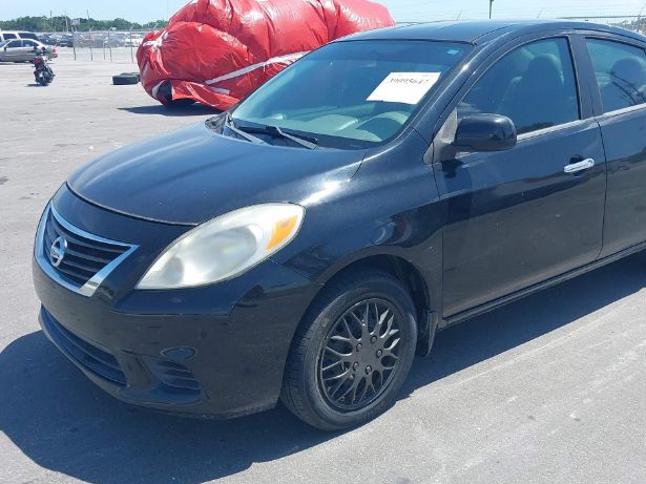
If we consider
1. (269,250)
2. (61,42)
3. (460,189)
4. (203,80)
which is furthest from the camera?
(61,42)

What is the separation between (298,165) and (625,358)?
2.13m

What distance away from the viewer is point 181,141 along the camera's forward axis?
4.12 meters

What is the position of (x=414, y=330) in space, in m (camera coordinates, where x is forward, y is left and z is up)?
(3.59, -0.44, -0.42)

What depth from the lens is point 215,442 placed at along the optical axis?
3.42 m

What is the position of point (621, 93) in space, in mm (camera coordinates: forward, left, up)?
(4583, -1854, 920)

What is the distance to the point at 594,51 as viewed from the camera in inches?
177

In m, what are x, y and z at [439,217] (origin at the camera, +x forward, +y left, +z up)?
(3.54, -0.55, 0.11)

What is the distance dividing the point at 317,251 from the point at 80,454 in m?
1.34

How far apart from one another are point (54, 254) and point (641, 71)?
12.3 feet

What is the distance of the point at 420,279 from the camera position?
358 centimetres

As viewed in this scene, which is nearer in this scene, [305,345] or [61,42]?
[305,345]

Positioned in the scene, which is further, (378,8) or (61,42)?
(61,42)

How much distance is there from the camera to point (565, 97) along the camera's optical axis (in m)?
4.23

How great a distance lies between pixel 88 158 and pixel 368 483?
7.92 m

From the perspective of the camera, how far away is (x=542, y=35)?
4.22m

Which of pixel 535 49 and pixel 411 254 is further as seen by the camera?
pixel 535 49

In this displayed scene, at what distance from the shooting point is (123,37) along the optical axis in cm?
4778

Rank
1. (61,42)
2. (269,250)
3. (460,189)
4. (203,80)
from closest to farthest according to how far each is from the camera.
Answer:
(269,250)
(460,189)
(203,80)
(61,42)

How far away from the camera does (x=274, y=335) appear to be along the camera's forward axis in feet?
10.1

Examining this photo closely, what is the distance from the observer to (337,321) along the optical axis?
3.28m

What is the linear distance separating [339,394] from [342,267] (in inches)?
24.0

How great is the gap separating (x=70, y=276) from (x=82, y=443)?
2.41ft
